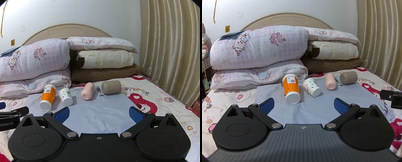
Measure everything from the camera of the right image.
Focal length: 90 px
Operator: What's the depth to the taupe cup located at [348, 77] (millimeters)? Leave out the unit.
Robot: 518
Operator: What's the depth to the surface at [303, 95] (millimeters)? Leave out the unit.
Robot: 455
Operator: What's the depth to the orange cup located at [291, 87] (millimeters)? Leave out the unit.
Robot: 394
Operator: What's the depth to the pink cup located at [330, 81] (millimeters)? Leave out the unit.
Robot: 484
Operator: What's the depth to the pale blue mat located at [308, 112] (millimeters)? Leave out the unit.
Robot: 352
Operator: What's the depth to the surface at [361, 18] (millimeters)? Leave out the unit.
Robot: 1012
